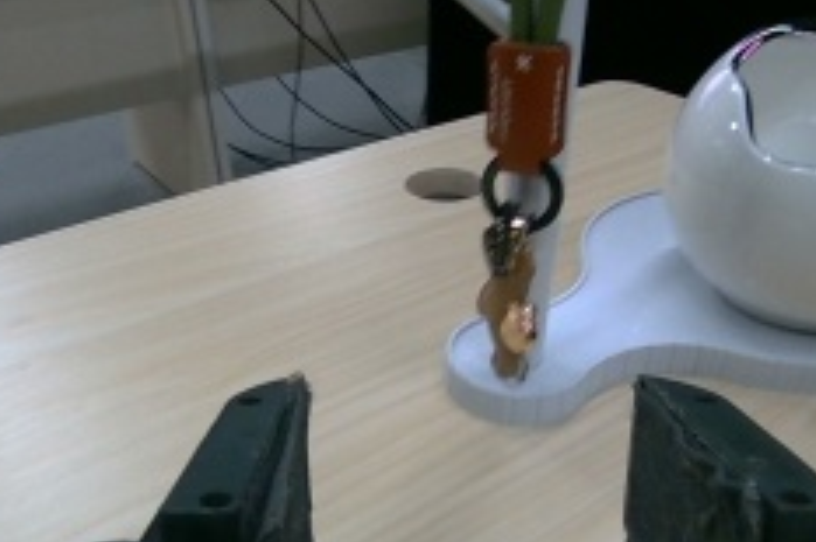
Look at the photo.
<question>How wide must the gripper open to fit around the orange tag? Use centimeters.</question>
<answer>About 2.2 centimetres.</answer>
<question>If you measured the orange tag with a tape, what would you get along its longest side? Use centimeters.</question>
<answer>About 3.8 centimetres.</answer>
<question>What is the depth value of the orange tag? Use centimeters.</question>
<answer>About 22.4 centimetres.</answer>
